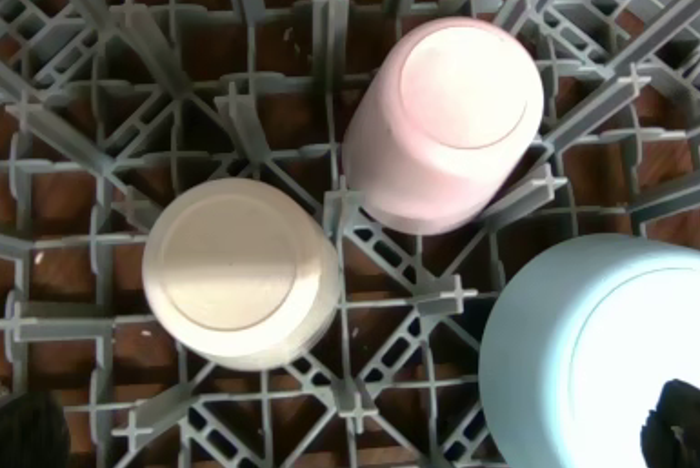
To list the pale pink cup located at (x=442, y=126) ahead of the white cup located at (x=233, y=275) when naming things across the image from one edge to the other, which edge, right or left, do you begin at?
=> right
To reach the white cup located at (x=233, y=275) starting at the pale pink cup located at (x=442, y=126), which would be the wrong way to move in the image, right or left?
=> right
Turn the image a quarter turn counterclockwise. Which of the pale pink cup located at (x=442, y=126) or the white cup located at (x=233, y=275) would then be further right?
=> the white cup
